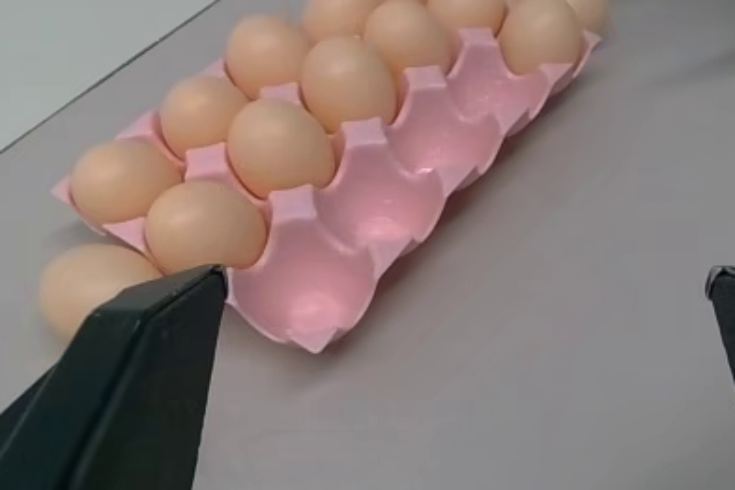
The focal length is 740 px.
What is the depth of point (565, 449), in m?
0.240
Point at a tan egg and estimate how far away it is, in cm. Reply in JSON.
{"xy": [88, 273], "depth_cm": 25.1}
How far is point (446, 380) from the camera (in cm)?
25.9
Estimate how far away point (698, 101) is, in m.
0.363
